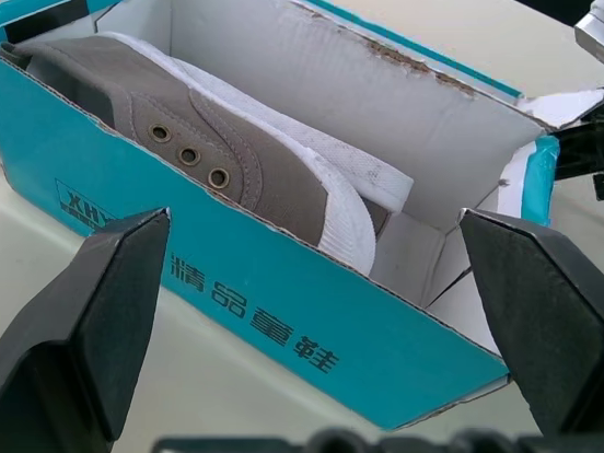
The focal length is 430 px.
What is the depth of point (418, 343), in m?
0.136
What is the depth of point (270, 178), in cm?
17.7
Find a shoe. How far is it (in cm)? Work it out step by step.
Location: (141, 94)
Opposite edges: (61, 40), (375, 244)
Size in the image = sqrt((375 - 61)**2 + (244 - 40)**2) = 374 px
True size ~ 15.4 cm
Depth = focal length * true size / size in the image = 430 * 15.4 / 374 = 17.7 cm
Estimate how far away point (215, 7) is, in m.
0.253
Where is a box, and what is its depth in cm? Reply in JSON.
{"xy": [402, 348], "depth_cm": 14.3}
